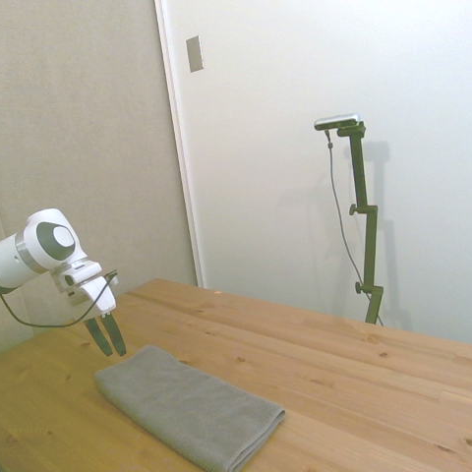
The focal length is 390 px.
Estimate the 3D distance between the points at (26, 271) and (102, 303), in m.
0.156
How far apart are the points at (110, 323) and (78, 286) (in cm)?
10.3
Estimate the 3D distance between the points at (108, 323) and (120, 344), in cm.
5.5
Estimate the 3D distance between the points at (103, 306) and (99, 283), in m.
0.047
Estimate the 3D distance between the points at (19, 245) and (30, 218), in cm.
10.2
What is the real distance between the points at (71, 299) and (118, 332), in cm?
15.7
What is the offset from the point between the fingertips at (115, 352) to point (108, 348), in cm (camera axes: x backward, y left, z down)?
-3.3, 2.4, 0.1
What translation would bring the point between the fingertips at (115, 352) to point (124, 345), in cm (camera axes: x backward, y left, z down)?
3.5, -2.8, -2.5
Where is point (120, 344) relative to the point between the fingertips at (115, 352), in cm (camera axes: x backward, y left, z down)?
4.0, -2.1, -2.9
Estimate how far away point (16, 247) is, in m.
0.730
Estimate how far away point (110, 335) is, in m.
0.818
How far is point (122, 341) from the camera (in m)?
0.833
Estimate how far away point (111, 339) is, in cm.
82.2
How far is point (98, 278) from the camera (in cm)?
80.0
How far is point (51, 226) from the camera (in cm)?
75.5
